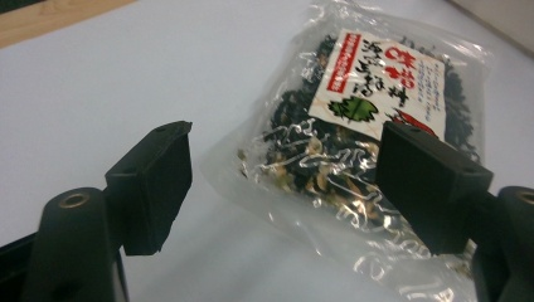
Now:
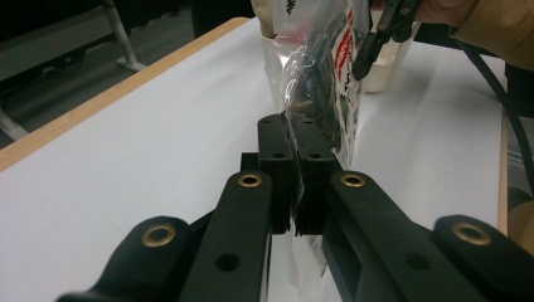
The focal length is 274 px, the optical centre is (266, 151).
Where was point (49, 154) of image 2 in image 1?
[124, 21]
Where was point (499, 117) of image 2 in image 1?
out of view
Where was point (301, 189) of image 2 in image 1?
moved
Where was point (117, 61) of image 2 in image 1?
out of view
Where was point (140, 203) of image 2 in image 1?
[236, 133]
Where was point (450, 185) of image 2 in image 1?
out of view
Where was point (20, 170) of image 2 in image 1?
[86, 32]
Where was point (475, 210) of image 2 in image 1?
out of view
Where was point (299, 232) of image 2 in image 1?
on the gripper
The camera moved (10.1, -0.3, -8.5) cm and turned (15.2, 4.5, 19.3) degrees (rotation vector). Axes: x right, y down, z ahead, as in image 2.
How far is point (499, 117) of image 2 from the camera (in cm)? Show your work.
In image 1: out of view, so can't triangulate
Depth by eye: about 37.3 cm
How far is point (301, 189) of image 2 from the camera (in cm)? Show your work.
In image 1: it moved, so can't triangulate
Depth by eye: about 8.5 cm
